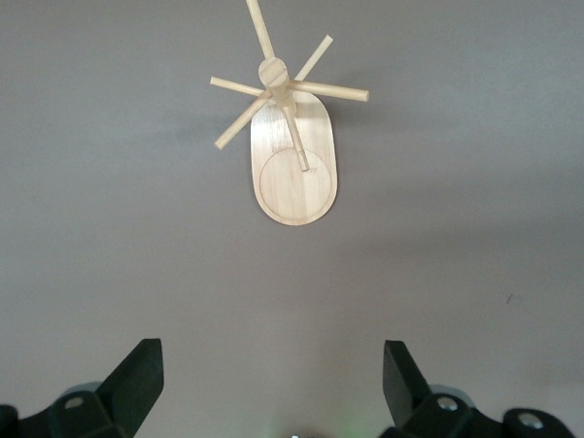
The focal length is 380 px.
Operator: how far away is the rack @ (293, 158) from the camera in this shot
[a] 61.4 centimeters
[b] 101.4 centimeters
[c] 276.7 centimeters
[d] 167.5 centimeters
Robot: [a]
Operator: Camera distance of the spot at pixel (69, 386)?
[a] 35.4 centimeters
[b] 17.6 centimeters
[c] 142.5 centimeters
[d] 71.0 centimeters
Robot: [d]
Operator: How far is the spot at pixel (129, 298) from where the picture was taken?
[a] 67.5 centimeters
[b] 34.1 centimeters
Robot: [a]
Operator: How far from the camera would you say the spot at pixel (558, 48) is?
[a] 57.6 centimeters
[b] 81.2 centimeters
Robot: [a]
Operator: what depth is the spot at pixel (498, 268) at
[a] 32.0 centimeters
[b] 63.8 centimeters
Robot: [b]
